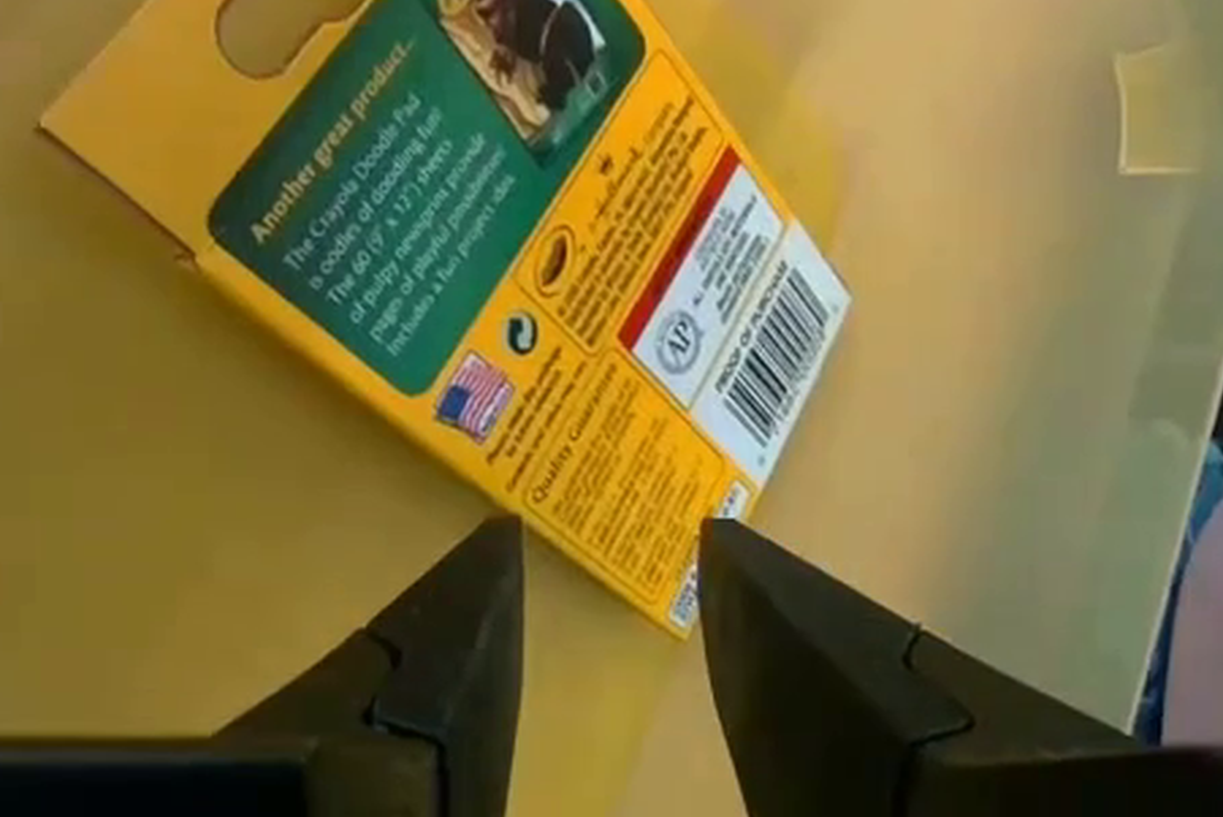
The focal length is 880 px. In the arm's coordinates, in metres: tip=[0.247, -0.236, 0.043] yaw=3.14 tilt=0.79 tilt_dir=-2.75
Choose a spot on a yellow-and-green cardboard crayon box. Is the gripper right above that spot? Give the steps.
Yellow-and-green cardboard crayon box: pixel (467, 237)
Going straight down, the gripper lands at: (443, 520)
Gap right in the image ≈ -0.005 m (measured in the arm's xy plane; from this camera angle, the point appears right of the landing spot)
Gap up in the image ≈ 0.040 m
Image right, in the arm's axes = (cos(yaw), sin(yaw)) = (cos(3.14), sin(3.14)) = (-1.000, 0.002)
Image up, in the arm's axes = (-sin(yaw), cos(yaw)) = (-0.002, -1.000)
Move = gap right × image right + gap up × image up = -0.005 × (-1.000, 0.002) + 0.040 × (-0.002, -1.000) = (0.005, -0.040) m
Goal = tip + move = (0.247, -0.236) + (0.005, -0.040) = (0.252, -0.276) m
Distance to move = √(0.005² + (-0.040)²) = 0.040 m
Lined up (within 0.02 m)? 0.040 ≥ 0.02, so no
